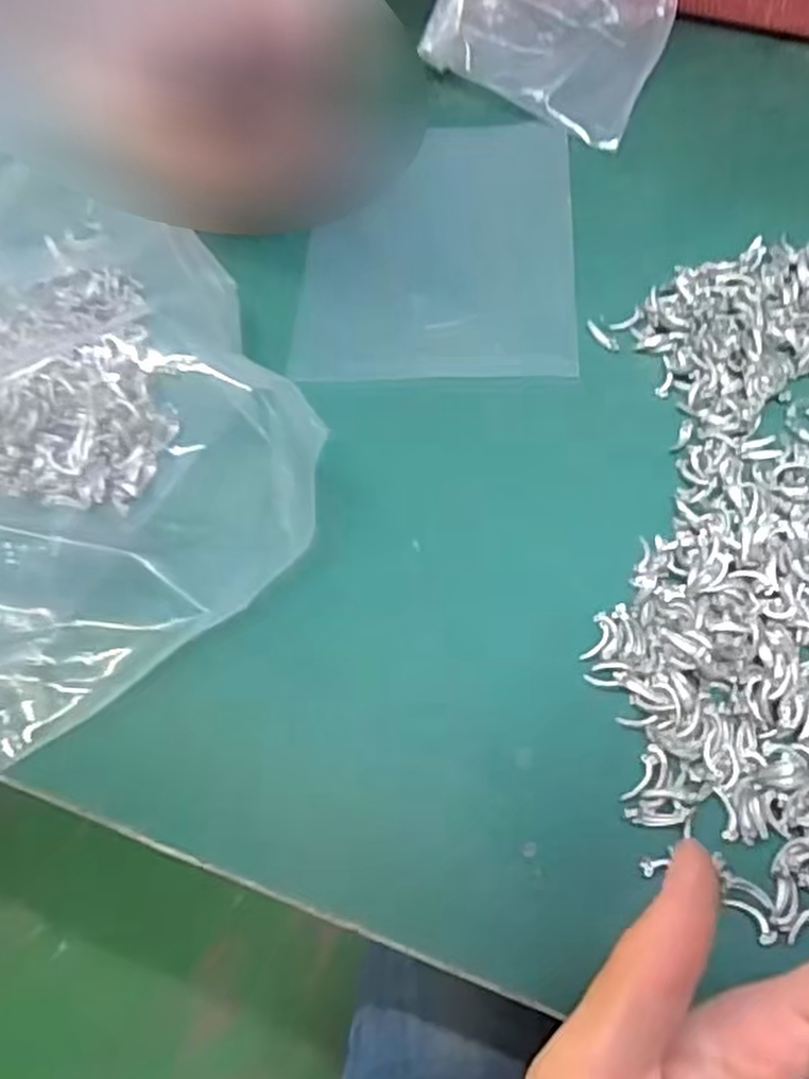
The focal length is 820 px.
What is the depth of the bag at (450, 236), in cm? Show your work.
Endpoints: (305, 258), (573, 258)
True size ≈ 15.3 cm
Size in the image = 573 - 305 = 268 px
Depth = focal length · true size / size in the image = 820 · 15.3 / 268 = 46.8 cm
